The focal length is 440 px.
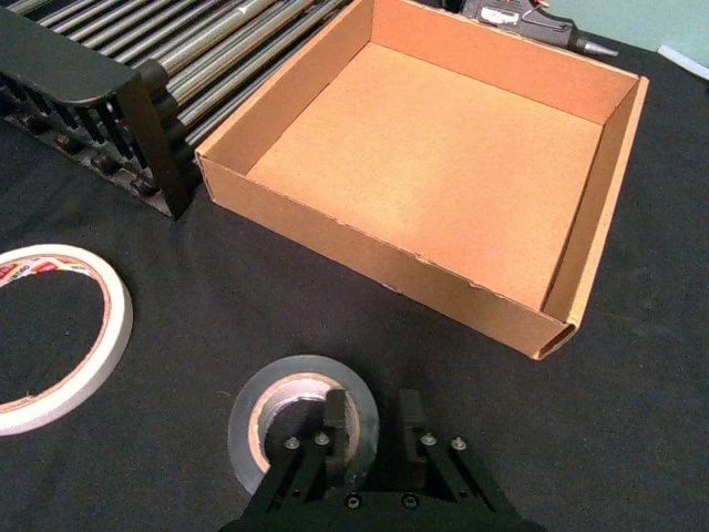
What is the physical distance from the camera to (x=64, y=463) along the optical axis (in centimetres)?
18.0

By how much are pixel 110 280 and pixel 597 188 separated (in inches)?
10.38

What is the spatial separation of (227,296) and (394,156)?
13.7cm

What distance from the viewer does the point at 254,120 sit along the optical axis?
9.84 inches

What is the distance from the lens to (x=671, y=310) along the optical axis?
9.06 inches

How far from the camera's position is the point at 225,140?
233 mm

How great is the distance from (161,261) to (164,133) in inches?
2.64

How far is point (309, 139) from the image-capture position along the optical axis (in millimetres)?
284

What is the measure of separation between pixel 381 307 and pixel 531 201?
11.9 centimetres

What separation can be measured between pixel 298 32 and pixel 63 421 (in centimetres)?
25.0

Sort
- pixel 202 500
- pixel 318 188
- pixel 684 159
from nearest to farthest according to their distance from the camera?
pixel 202 500 < pixel 318 188 < pixel 684 159

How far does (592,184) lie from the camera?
26.1 centimetres

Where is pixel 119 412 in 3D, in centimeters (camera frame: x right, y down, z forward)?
(-10.6, 6.2, 19.2)

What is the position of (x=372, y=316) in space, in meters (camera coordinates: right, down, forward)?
(0.008, 0.022, 0.222)

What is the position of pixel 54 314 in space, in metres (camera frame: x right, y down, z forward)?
(-0.151, 0.021, 0.215)

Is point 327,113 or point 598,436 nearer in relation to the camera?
point 598,436

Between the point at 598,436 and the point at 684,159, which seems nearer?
the point at 598,436

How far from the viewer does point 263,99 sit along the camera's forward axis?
0.249 meters

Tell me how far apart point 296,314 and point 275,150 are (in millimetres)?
117

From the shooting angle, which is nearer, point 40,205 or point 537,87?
point 40,205

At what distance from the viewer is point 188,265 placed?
0.765ft

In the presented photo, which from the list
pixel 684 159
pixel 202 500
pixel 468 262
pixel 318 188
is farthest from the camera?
pixel 684 159

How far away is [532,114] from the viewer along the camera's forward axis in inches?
12.15
